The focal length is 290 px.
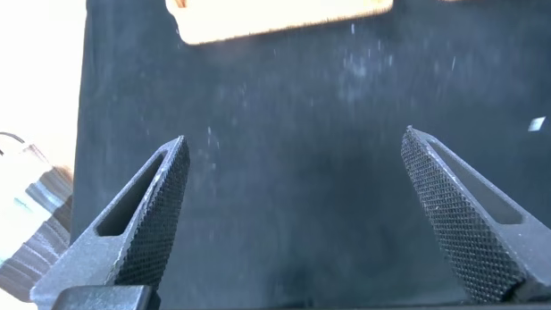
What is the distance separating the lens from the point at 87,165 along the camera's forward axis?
0.432 metres

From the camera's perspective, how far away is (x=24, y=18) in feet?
3.318

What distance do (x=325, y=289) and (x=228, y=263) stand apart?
127mm

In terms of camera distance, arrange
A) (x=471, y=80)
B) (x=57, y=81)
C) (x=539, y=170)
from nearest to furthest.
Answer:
(x=539, y=170) < (x=471, y=80) < (x=57, y=81)

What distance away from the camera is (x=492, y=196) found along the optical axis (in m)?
0.086

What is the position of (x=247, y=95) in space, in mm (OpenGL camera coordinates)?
(-45, 98, -472)

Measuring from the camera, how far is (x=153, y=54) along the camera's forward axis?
0.508 metres

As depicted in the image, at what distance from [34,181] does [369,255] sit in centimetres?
115.2

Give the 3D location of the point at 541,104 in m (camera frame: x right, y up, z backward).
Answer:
(0.411, 0.079, -0.445)

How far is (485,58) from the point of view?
481mm

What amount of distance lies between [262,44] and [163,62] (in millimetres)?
177

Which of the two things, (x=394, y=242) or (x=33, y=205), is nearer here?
(x=394, y=242)

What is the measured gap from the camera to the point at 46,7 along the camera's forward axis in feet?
3.214

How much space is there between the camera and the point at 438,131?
0.430m

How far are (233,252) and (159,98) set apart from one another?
0.907 feet

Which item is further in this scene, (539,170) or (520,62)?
(520,62)

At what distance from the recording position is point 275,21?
0.501m

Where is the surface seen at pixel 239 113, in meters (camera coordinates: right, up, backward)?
(-0.057, 0.067, -0.460)

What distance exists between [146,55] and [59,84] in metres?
0.832

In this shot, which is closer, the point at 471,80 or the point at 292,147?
the point at 292,147

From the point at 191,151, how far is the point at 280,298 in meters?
0.240

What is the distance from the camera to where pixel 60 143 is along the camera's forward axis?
1.090m

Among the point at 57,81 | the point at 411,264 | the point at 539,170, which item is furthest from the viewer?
the point at 57,81
